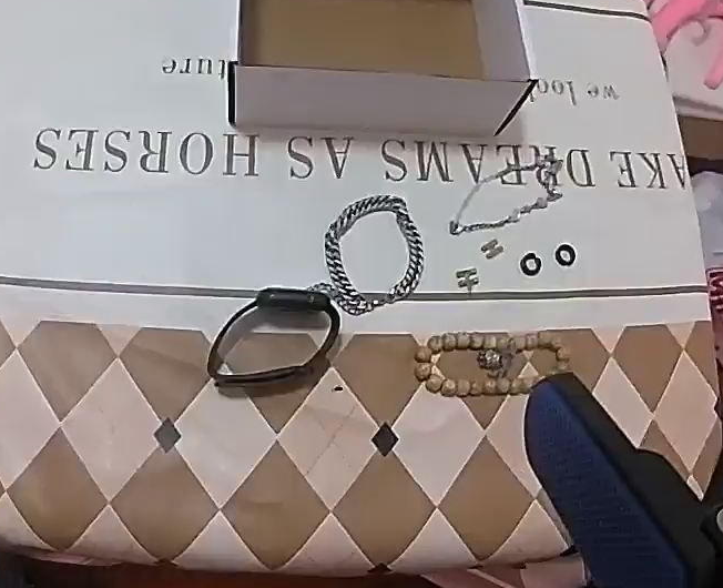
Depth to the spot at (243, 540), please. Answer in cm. Approximately 34.9 cm.
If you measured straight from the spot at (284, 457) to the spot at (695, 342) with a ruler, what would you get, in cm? Approximately 28.2 cm.
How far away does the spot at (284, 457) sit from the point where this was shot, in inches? Approximately 14.4 in.
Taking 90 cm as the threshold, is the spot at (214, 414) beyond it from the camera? No.
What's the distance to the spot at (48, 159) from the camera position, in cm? Approximately 37.9 cm.
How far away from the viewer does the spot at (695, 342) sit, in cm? Approximately 42.8 cm.
